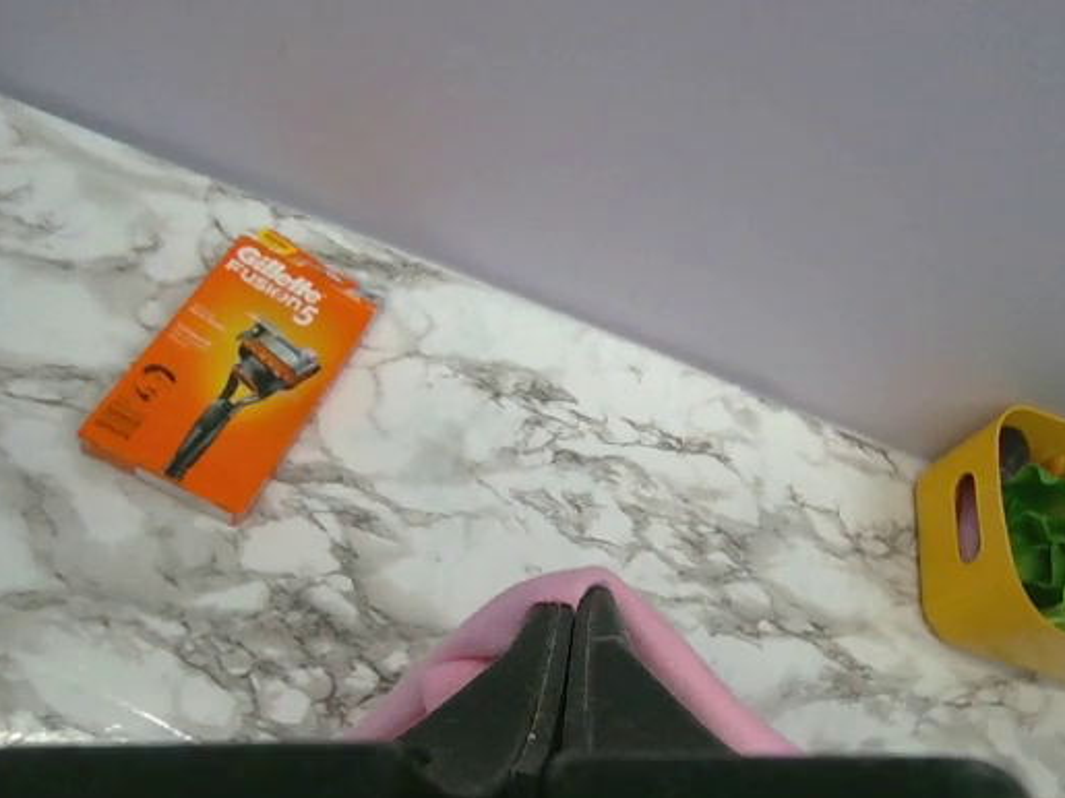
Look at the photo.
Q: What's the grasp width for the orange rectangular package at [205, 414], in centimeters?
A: A gripper closing on the orange rectangular package at [205, 414] needs an opening of about 10.0 centimeters.
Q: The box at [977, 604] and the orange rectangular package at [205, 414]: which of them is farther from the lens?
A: Looking at the box at [977, 604] and the orange rectangular package at [205, 414], the one further back is the box.
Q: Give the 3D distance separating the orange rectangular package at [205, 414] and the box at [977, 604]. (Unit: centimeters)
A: The real-world distance between the orange rectangular package at [205, 414] and the box at [977, 604] is approximately 59.1 centimeters.
